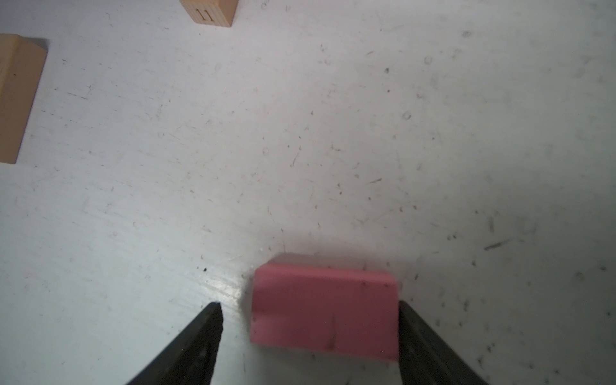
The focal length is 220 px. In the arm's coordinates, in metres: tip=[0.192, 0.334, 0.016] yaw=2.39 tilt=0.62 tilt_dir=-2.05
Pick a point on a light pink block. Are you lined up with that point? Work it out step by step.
Light pink block: at (325, 313)
Going straight down, the gripper lands at: (307, 313)
Offset right in the image ≈ 0.008 m
Offset up in the image ≈ 0.003 m
Image right, in the arm's axes = (cos(yaw), sin(yaw)) = (cos(2.39), sin(2.39)) = (-0.731, 0.683)
Image up, in the arm's axes = (-sin(yaw), cos(yaw)) = (-0.683, -0.731)
Move = offset right × image right + offset up × image up = 0.008 × (-0.731, 0.683) + 0.003 × (-0.683, -0.731) = (-0.008, 0.003) m
New position = tip + move = (0.192, 0.334) + (-0.008, 0.003) = (0.184, 0.337) m
Length of the move = √((-0.008)² + 0.003²) = 0.009 m
Lined up (within 0.02 m)? 0.009 < 0.02, so yes
